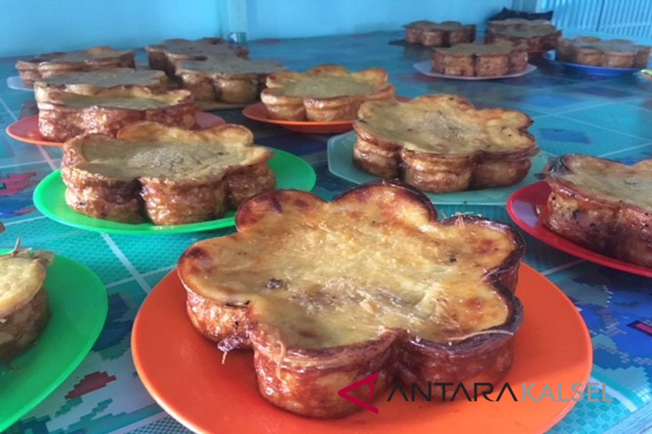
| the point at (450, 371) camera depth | 0.494 meters |
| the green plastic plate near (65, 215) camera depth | 0.688 meters |
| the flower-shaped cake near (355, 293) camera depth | 0.535 meters |
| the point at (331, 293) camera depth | 0.535 meters |
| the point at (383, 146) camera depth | 0.799 meters |
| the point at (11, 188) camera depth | 0.815 meters |
